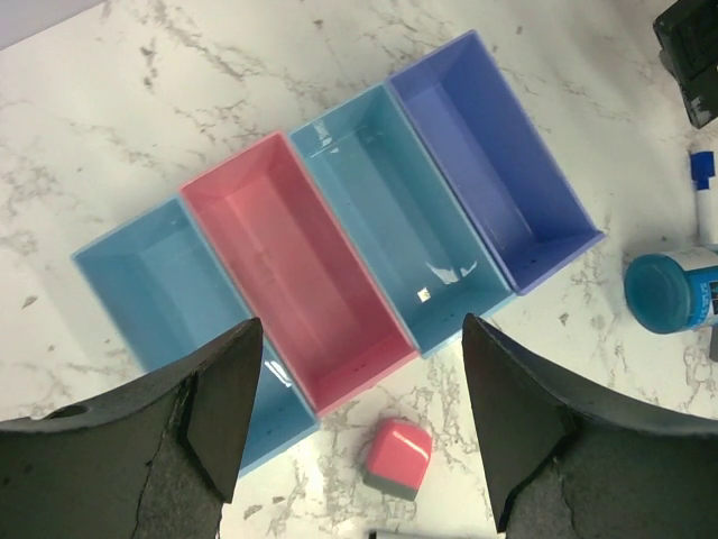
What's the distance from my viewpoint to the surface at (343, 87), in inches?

around 13.9 inches

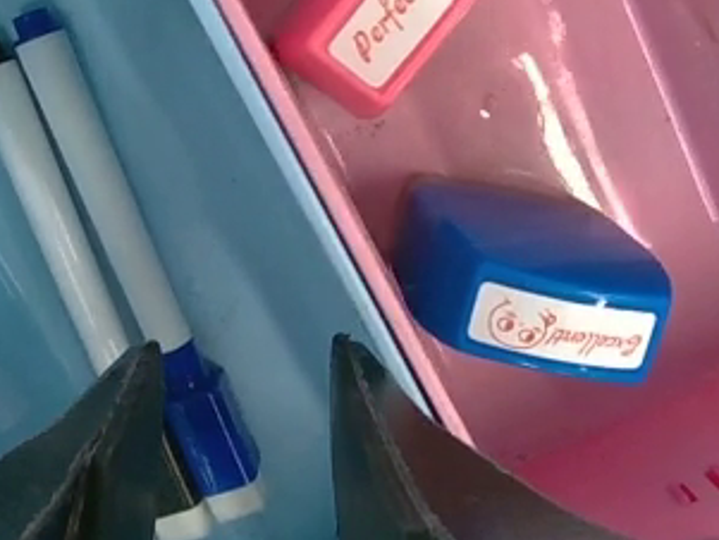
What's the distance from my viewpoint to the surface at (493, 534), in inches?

around 3.1 inches

